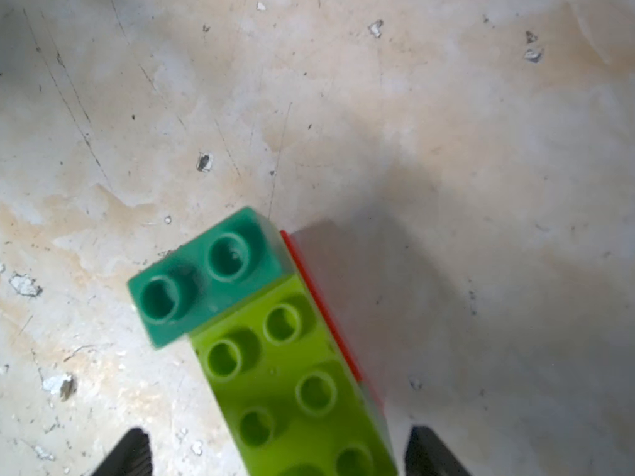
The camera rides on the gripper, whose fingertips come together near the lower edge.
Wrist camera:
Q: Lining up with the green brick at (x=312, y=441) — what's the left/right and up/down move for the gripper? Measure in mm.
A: 9 mm to the right, 6 mm up.
